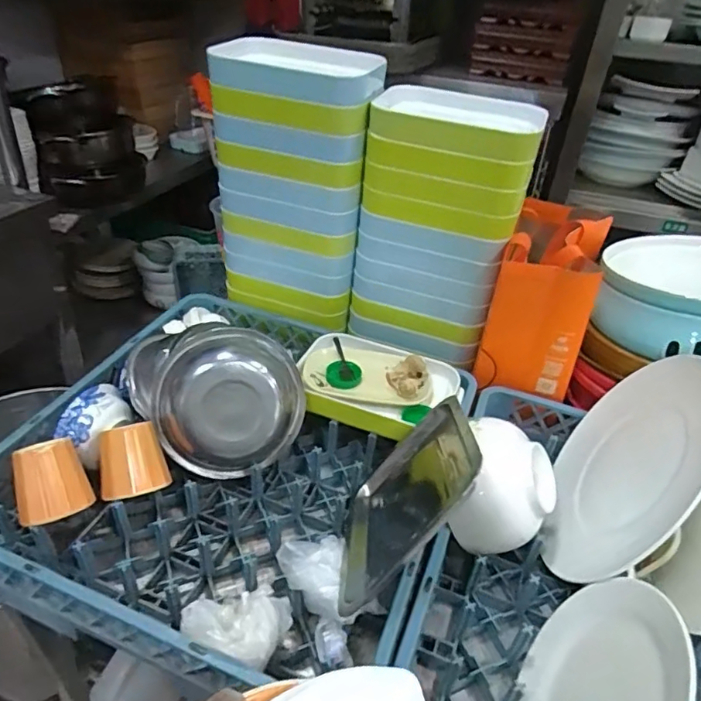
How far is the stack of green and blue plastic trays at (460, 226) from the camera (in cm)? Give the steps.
Edge pixels: (467, 93), (392, 345)
Physical span: about 39.1 cm
Apparent span = sqrt((467 - 392)^2 + (345 - 93)^2) = 263 px
Focal length: about 540 px
Depth = focal length * physical span / apparent span = 540 * 39.1 / 263 = 80.3 cm
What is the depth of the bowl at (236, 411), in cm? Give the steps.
Edge pixels: (150, 402), (305, 402)
Physical span: about 19.5 cm
Apparent span = 305 - 150 = 155 px
Depth = focal length * physical span / apparent span = 540 * 19.5 / 155 = 67.9 cm
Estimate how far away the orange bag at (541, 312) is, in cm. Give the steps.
Edge pixels: (568, 205), (518, 390)
Physical span: about 28.6 cm
Apparent span = sqrt((568 - 518)^2 + (390 - 205)^2) = 192 px
Depth = focal length * physical span / apparent span = 540 * 28.6 / 192 = 80.4 cm
